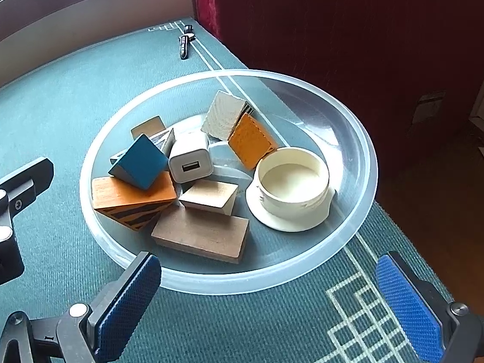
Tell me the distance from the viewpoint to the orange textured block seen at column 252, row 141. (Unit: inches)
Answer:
7.3 in.
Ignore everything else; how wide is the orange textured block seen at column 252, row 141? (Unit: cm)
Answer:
3.0 cm.
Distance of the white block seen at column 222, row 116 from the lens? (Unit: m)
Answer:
0.232 m.
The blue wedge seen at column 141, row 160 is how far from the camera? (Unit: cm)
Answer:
15.9 cm.
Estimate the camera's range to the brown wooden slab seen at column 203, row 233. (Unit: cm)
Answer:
15.7 cm.
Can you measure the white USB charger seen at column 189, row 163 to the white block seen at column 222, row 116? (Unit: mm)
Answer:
75 mm.
